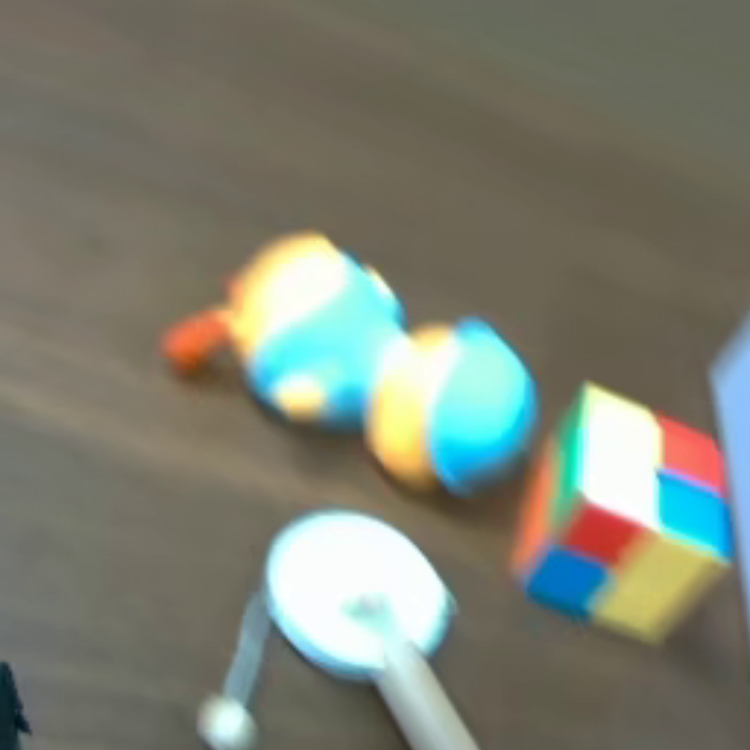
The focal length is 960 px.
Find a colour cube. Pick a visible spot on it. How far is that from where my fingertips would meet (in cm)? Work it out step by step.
Where the fingertips would meet: pixel (471, 708), depth: about 9.5 cm
Colour cube: pixel (625, 534), depth: about 28.5 cm
Forward = object depth - fingertip depth = 28.5 - 9.5 = 19.0 cm
Right of the fingertips: about 4.4 cm
Down from the fingertips: about 1.5 cm
Straight-line distance = sqrt(forward^2 + right^2 + down^2) = sqrt(19.0^2 + 4.4^2 + 1.5^2) = 19.6 cm
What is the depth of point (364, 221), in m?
0.428
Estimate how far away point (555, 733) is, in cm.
27.6
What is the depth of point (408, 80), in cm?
54.6
